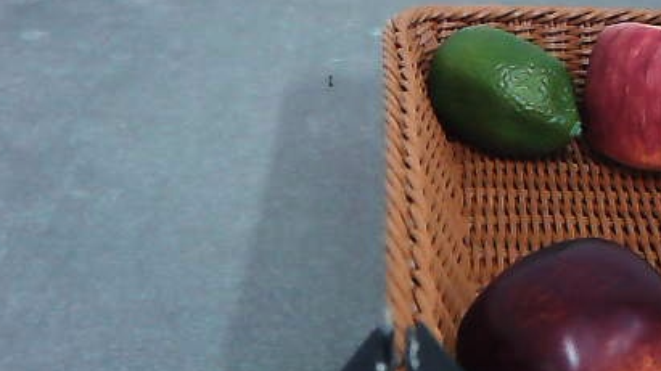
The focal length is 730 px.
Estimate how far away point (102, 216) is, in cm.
34.3
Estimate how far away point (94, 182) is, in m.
0.36
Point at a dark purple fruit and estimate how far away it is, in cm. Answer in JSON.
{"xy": [576, 342], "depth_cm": 19.4}
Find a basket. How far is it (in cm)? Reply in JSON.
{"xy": [467, 209], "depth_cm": 33.4}
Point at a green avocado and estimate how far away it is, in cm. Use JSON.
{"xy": [502, 93], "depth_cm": 34.4}
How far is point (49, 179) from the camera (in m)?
0.37
